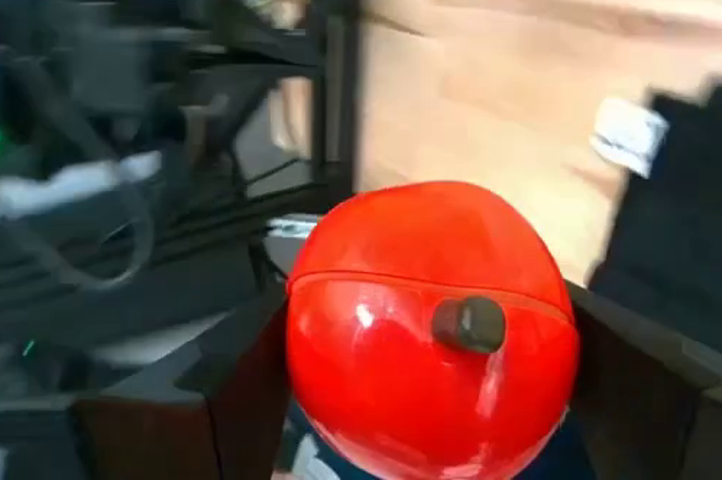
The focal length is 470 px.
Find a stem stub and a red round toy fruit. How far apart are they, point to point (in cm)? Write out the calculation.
Stem stub: at (469, 326), depth ~ 6.6 cm
Red round toy fruit: at (427, 327), depth ~ 7.4 cm
Gap in the image plane ~ 0.6 cm
Depth gap = 7.4 - 6.6 = 0.8 cm
Total distance = sqrt(gap in the image plane**2 + depth gap**2) = sqrt(0.6**2 + 0.8**2) = 1.0 cm
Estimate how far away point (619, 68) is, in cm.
28.6
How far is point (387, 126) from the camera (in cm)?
47.1
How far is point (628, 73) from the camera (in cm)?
28.3
